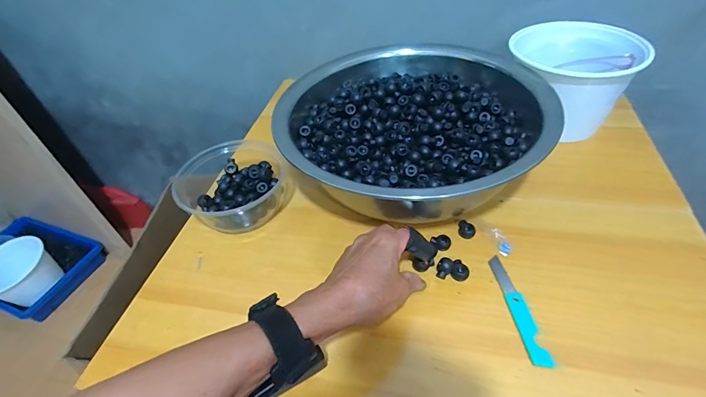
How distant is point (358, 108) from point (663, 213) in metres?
0.376

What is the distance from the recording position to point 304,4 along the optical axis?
0.705 m

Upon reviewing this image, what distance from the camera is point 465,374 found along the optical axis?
1.076 ft

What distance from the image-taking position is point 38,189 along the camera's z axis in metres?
1.171

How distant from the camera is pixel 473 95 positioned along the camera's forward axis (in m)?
0.496

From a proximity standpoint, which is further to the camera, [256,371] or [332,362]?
[332,362]

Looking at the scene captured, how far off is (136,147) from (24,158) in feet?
1.313

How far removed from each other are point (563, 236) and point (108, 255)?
116.4 cm

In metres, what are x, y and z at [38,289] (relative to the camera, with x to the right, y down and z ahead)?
(-0.790, 0.227, 0.948)

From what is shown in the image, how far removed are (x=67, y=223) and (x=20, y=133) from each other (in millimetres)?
329

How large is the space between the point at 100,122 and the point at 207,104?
0.315 meters

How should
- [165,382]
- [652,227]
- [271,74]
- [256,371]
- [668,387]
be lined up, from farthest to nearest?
[271,74] → [652,227] → [668,387] → [256,371] → [165,382]

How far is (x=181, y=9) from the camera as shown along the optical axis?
0.760 m

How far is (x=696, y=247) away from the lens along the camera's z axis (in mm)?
394

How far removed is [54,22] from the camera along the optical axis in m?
0.783

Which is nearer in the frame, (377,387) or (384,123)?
(377,387)

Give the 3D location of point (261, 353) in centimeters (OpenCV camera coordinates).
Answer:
(-5.9, 10.1, 24.6)

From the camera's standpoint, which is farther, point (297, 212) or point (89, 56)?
point (89, 56)

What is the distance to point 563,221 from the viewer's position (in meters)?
0.435

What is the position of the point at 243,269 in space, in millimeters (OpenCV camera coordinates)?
(-126, 82, 435)

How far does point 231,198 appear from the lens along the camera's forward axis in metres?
0.488

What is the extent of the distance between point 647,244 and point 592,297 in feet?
0.324

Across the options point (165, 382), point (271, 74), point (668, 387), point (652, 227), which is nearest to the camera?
point (165, 382)
